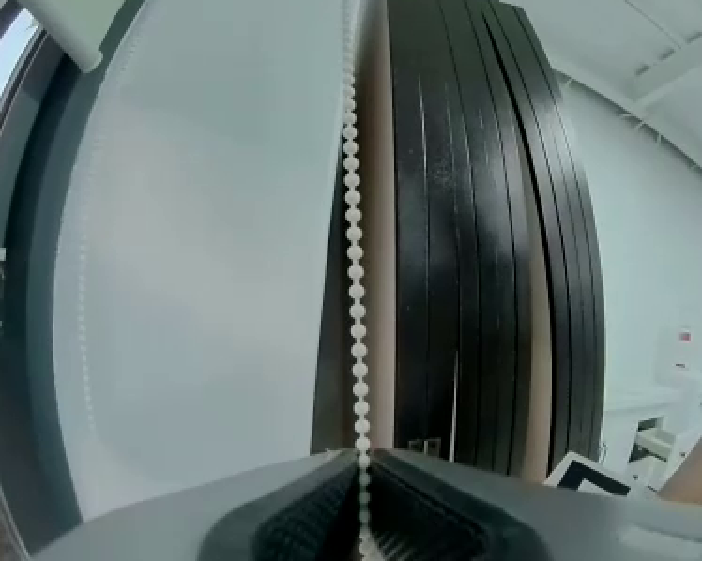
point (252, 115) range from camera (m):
0.23
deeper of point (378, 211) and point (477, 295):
point (477, 295)
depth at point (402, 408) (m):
0.25
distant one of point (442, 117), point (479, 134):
point (479, 134)
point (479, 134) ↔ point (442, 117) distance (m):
0.16
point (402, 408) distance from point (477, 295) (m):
0.20
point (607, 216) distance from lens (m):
1.33
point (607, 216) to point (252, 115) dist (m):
1.94
